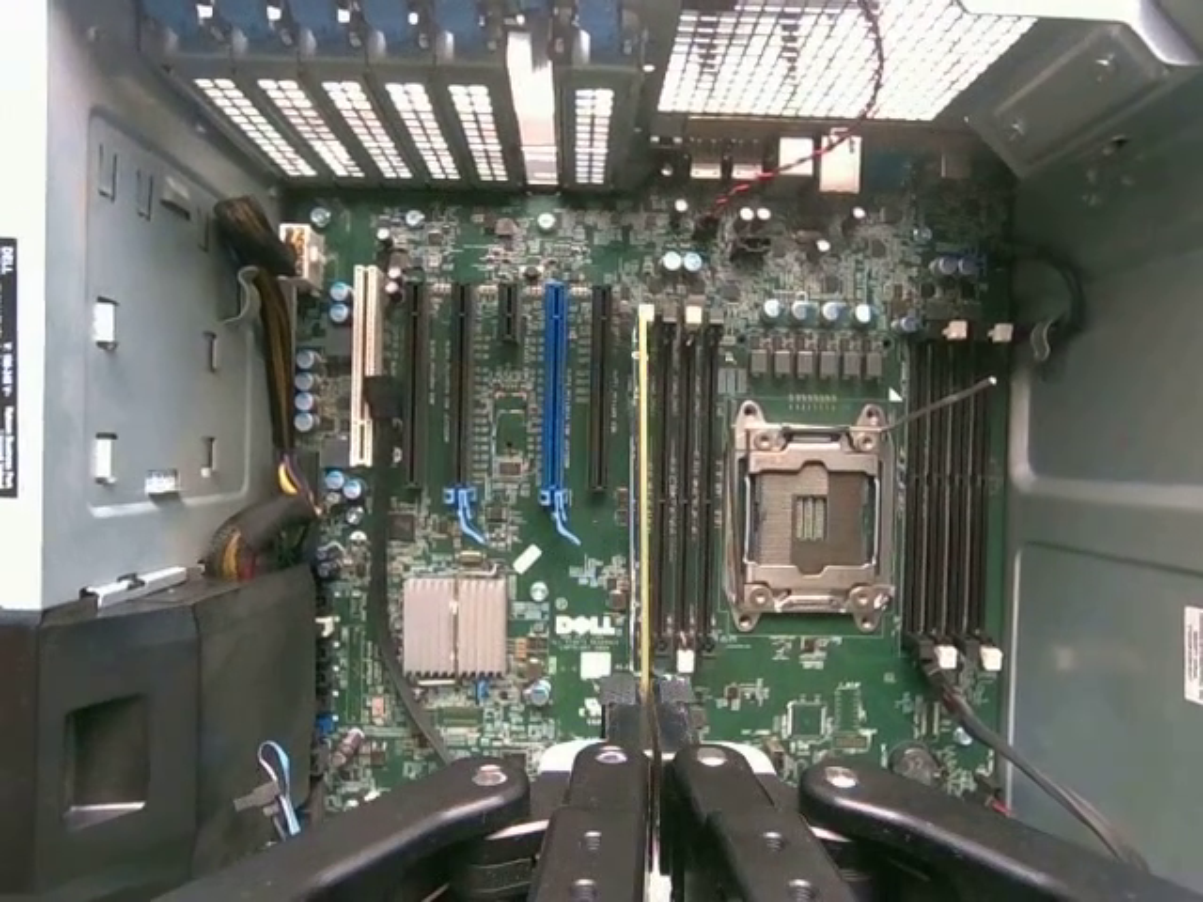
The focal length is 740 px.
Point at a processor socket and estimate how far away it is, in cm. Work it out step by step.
Location: (809, 487)
Edges: (810, 427), (810, 613)
Apparent size = 613 - 427 = 186 px
Real size ≈ 8.3 cm
Distance from the camera = focal length · real size / apparent size = 740 · 8.3 / 186 = 33.0 cm
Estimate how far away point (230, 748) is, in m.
0.229
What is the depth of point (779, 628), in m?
0.335
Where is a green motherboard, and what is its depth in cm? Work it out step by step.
Location: (812, 314)
Edges: (325, 488), (1002, 470)
Apparent size = √((1002 - 325)² + (488 - 470)²) = 677 px
Real size ≈ 30.3 cm
Distance from the camera = focal length · real size / apparent size = 740 · 30.3 / 677 = 33.1 cm
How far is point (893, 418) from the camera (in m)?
0.336
